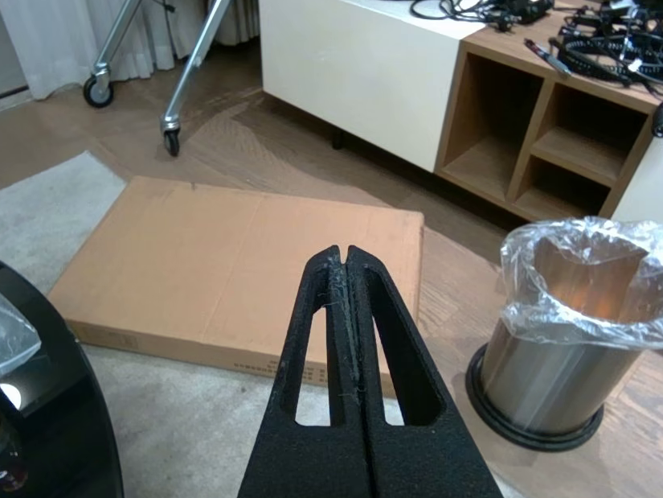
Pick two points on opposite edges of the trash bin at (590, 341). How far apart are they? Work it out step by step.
Real size ≈ 37.5 cm
Opposite edges: (560, 449), (624, 222)
Size in pixels = √((624 − 560)² + (449 − 222)²) = 236 px
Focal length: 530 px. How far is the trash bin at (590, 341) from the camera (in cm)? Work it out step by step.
Depth = focal length × real size ÷ size in pixels = 530 × 37.5 ÷ 236 = 84.2 cm
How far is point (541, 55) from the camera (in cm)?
91.6
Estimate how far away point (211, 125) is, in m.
1.62
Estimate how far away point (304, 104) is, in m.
1.44
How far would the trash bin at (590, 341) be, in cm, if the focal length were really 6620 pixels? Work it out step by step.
Depth = focal length × real size ÷ size in pixels = 6620 × 37.5 ÷ 236 = 1051.9 cm
